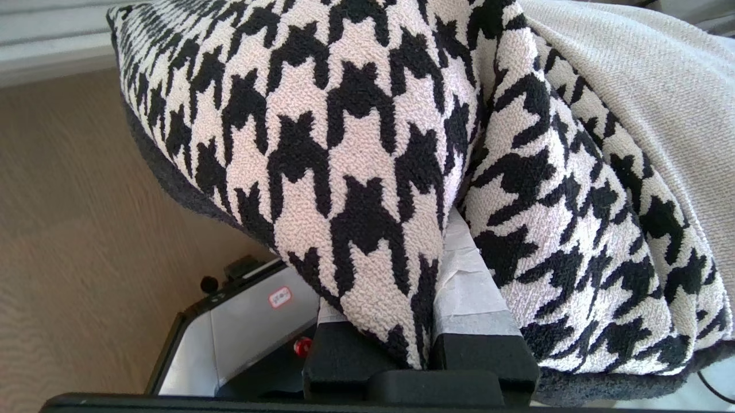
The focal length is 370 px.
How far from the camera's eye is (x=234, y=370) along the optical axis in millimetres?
478

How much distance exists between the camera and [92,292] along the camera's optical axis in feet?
2.068

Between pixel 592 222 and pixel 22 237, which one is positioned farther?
pixel 22 237

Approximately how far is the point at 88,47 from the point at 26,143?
18.4 cm

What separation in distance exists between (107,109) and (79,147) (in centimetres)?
7.7

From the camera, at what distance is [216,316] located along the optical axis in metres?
0.461

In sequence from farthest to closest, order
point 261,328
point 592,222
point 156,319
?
point 156,319 > point 261,328 > point 592,222

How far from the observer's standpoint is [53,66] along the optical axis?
578 mm

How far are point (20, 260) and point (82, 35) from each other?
37.0cm

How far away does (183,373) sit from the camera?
44.4cm

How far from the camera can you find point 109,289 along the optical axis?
646 millimetres

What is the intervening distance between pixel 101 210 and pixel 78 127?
0.137 meters

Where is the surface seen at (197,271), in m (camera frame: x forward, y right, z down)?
(0.736, -0.336, 0.114)

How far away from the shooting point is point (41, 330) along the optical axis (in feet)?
1.924

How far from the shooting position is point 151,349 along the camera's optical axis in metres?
0.665

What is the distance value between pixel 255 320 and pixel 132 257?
0.337 m

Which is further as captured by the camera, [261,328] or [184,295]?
[184,295]

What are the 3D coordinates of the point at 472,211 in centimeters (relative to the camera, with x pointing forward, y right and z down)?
(11.4, 3.1, 0.0)

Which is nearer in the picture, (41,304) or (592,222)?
(592,222)

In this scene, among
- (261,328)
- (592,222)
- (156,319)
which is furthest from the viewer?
(156,319)

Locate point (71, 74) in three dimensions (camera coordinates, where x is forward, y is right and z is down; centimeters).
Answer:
(59.1, -47.2, -22.1)

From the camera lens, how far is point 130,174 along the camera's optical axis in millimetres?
636

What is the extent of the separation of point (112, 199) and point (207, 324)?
333 mm
